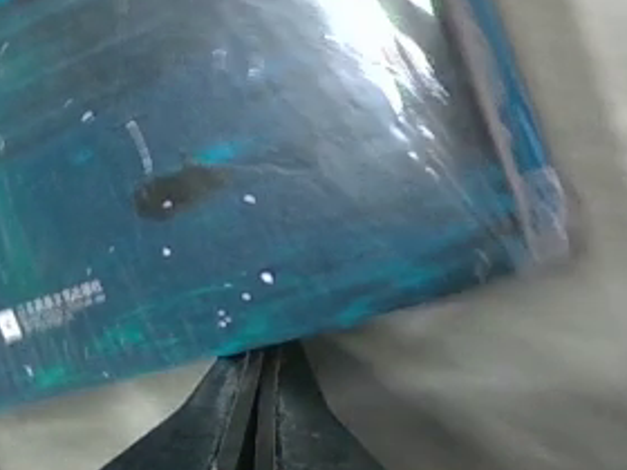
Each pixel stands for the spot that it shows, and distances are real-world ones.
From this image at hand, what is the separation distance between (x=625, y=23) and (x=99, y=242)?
87 mm

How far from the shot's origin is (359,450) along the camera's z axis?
0.305ft

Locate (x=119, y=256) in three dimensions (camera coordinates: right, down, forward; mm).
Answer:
(-32, 3, 144)

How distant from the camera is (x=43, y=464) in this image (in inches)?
7.37

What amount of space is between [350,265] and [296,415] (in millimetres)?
30

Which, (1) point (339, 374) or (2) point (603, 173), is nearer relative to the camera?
(2) point (603, 173)

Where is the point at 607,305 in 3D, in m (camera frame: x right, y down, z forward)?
(0.041, 0.010, 0.123)

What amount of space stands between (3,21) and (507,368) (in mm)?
99

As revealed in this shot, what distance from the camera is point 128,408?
0.563 ft

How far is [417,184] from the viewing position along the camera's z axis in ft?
0.40

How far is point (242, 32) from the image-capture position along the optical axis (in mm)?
129

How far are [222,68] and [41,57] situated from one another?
0.111 feet

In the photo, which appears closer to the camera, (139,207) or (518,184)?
(518,184)

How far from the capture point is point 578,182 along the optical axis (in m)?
0.12

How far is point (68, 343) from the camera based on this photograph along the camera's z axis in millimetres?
152

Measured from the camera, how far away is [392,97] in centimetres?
12.2

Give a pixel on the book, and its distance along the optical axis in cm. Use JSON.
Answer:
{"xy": [83, 50], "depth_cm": 14.0}

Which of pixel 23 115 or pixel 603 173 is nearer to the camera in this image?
pixel 603 173
